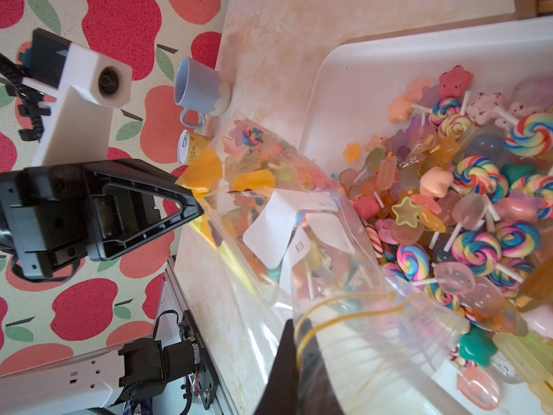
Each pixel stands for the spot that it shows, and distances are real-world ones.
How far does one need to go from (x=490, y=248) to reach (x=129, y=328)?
955mm

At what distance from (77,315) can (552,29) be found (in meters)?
1.00

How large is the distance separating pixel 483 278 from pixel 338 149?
184mm

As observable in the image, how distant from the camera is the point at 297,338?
83 mm

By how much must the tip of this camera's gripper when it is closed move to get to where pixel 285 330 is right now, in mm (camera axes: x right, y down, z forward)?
(-5, -6, -9)

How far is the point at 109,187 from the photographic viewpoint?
0.16 metres

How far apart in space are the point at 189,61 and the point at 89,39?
0.23 metres

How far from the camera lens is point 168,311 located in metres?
0.69

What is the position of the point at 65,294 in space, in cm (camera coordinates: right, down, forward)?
(-54.3, 21.0, 65.9)

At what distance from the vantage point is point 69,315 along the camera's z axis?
2.245 ft

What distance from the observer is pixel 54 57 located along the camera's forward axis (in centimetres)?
15.6

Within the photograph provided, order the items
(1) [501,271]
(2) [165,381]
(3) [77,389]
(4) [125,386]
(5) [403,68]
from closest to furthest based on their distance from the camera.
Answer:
(1) [501,271] < (5) [403,68] < (3) [77,389] < (4) [125,386] < (2) [165,381]

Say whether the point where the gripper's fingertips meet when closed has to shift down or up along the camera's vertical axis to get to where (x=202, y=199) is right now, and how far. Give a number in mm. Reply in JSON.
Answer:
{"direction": "up", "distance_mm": 53}

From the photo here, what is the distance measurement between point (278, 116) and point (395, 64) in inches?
7.50

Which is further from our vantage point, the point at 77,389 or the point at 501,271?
the point at 77,389

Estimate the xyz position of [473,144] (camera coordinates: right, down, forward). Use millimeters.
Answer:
(145, -43, 158)

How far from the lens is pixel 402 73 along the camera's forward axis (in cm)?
22.1

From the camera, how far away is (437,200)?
159 millimetres

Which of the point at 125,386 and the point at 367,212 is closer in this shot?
the point at 367,212

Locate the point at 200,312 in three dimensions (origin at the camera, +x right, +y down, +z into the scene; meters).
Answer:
(-0.170, 0.221, 0.553)

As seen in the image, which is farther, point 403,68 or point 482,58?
point 403,68

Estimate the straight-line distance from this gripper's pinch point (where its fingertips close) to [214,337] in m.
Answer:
0.46

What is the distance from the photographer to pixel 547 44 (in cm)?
14.2

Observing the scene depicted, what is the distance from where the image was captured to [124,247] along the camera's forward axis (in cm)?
16.7

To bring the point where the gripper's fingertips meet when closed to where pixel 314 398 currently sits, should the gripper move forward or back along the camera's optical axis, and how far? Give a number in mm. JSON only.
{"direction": "back", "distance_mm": 35}

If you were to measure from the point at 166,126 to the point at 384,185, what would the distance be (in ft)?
1.99

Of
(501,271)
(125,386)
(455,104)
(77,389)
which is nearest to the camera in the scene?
(501,271)
